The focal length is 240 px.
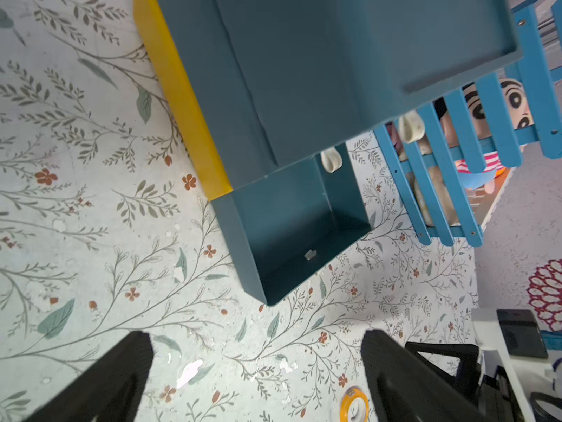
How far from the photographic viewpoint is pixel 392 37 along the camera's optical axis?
0.321 ft

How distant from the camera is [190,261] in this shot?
0.258 meters

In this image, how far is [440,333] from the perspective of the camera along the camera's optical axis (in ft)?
1.735

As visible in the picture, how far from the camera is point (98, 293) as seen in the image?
0.210 m

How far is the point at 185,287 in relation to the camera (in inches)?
9.96

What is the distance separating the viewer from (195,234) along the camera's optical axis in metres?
0.263

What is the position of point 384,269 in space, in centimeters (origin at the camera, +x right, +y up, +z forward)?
(18.0, -9.8, 43.5)

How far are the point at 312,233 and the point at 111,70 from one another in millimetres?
303

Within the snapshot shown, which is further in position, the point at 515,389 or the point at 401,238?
the point at 401,238

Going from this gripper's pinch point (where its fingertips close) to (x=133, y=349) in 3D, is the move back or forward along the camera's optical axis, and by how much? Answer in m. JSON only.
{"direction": "back", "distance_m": 0.017}

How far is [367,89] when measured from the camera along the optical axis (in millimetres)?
90

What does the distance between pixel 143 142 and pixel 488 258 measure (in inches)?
32.78

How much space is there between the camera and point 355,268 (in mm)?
394

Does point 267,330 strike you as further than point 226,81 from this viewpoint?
Yes

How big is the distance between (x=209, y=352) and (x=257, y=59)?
272 mm

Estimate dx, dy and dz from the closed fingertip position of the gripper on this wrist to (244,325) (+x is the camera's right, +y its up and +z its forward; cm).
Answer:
(-3.8, -8.1, 19.2)

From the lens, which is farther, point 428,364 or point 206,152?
point 428,364

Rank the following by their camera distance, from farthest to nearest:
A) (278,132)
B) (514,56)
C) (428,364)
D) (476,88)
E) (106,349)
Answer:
(476,88) > (428,364) > (106,349) > (514,56) > (278,132)

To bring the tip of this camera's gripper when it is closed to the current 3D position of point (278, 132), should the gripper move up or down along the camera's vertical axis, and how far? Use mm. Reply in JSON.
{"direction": "up", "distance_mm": 91}

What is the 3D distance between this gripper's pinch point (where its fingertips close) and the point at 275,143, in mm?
95

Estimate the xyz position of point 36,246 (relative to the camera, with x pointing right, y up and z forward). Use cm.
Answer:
(-21.3, -2.9, 18.9)

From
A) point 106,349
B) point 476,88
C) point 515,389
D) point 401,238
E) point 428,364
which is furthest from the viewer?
point 401,238

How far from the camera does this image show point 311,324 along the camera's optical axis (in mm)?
340

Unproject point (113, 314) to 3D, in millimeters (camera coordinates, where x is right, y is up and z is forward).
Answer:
(-162, -93, 215)

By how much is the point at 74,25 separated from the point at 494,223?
904mm

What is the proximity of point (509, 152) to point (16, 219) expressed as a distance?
569mm

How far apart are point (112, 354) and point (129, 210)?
0.190 metres
